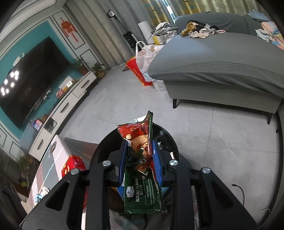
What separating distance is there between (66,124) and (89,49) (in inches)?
69.86

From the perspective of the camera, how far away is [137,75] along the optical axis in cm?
110.4

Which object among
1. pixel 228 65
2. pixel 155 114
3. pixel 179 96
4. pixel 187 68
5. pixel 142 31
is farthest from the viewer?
pixel 142 31

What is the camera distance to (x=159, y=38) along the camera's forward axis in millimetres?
893

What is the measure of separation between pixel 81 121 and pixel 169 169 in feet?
5.151

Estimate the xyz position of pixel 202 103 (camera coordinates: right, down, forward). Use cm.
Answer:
(45.1, -8.7, 71.4)

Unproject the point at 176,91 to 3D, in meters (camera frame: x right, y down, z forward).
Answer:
(0.222, -0.152, 0.653)

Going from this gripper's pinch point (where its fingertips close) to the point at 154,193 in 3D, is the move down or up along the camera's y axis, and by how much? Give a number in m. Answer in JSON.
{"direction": "down", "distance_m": 0.040}

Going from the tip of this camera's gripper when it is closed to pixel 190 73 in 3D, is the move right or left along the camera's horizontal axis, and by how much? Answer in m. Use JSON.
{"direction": "right", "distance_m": 0.223}

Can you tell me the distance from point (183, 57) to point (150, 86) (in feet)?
2.384

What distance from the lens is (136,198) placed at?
0.083 metres

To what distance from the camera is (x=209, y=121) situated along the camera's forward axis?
603 mm

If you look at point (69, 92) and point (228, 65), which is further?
point (69, 92)

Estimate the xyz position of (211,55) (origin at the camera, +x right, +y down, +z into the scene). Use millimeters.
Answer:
(306, -260, 349)

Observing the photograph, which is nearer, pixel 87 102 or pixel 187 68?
pixel 187 68

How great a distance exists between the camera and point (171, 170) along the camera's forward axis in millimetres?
72

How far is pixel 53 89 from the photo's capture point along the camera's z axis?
61.65 inches

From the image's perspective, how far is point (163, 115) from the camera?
31.99 inches

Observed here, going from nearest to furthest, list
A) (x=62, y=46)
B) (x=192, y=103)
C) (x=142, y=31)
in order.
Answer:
(x=192, y=103)
(x=142, y=31)
(x=62, y=46)

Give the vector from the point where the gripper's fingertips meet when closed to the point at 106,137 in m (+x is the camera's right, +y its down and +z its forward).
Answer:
(-0.096, 0.025, 0.160)

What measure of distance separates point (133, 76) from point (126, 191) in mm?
1582

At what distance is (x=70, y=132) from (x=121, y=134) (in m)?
1.624

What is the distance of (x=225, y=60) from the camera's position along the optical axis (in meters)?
0.303

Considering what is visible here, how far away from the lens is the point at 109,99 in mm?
1417

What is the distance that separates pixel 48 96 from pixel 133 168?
2287mm

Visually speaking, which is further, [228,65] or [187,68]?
[187,68]

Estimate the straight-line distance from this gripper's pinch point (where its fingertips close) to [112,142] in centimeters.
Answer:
19.1
